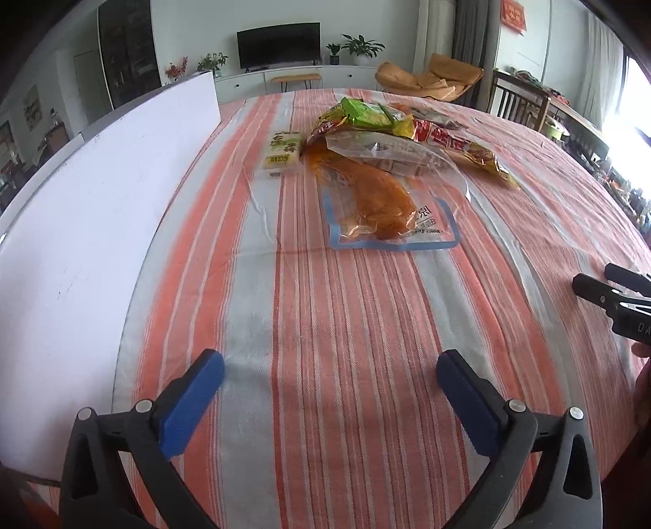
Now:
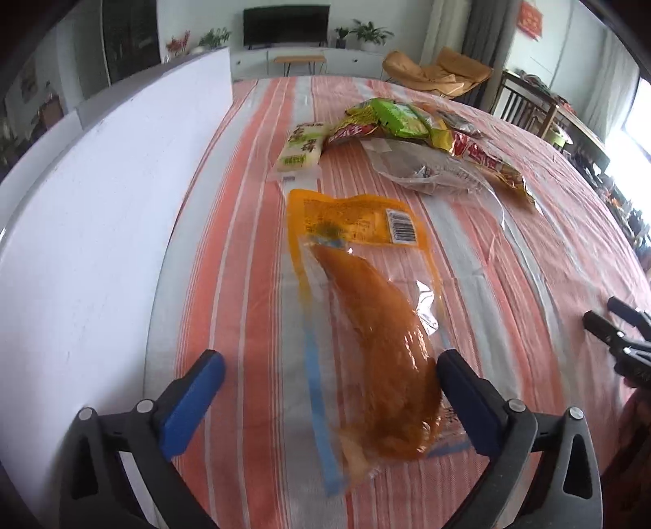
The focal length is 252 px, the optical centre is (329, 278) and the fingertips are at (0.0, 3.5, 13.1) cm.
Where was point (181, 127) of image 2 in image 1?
[165, 142]
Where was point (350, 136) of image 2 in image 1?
[321, 132]
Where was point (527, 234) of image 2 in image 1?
[499, 205]
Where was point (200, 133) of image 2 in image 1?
[185, 148]
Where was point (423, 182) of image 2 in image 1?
[377, 157]
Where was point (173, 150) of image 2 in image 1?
[158, 161]
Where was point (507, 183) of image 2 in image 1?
[477, 161]
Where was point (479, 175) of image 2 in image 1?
[443, 155]
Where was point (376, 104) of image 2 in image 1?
[340, 105]
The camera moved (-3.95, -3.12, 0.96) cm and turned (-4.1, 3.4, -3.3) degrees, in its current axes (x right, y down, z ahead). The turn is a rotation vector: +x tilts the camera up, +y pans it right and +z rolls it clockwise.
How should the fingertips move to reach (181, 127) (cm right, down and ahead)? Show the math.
In image 1: (165, 142)
Lens distortion: too large to triangulate
Depth by eye ≈ 14.9 cm
Right of the camera ≈ -11.9 cm
Down from the camera ≈ -12.2 cm
Offset = (right, down, depth) - fingertips = (-11.9, -12.2, 14.9) - (0.0, 3.5, 13.1) = (-11.9, -15.7, 1.8) cm
Would closing now pinch that exact spot? no
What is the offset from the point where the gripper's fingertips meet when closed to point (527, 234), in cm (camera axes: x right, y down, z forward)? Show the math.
In image 1: (499, 205)
Lens distortion: too large to triangulate
Depth by eye ≈ 18.9 cm
Right of the camera ≈ 19.6 cm
Down from the camera ≈ -4.4 cm
Offset = (right, down, depth) - fingertips = (19.6, -4.4, 18.9) - (0.0, 3.5, 13.1) = (19.6, -7.9, 5.8) cm
Would closing now pinch that exact spot? no
